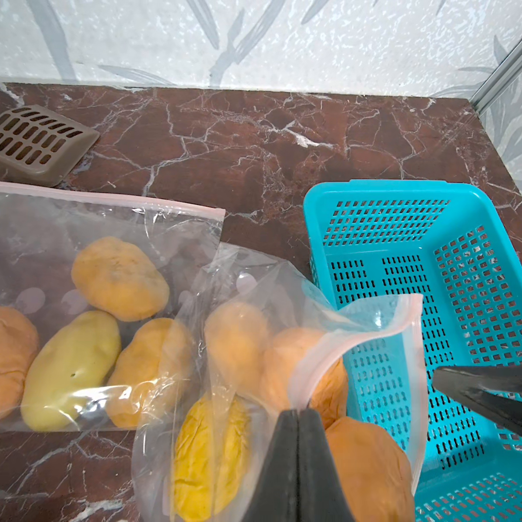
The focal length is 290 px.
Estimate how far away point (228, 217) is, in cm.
38.8
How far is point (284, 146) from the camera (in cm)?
46.0
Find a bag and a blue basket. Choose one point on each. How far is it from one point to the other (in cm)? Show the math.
Bag: pixel (35, 251), depth ≈ 30.6 cm
Blue basket: pixel (398, 236), depth ≈ 41.9 cm
Offset across the image ≈ 41.9 cm
Depth offset = 41.9 - 30.6 = 11.3 cm
Distance = √(offset across the image² + depth offset²) = √(41.9² + 11.3²) = 43.4 cm
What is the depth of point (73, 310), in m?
0.294
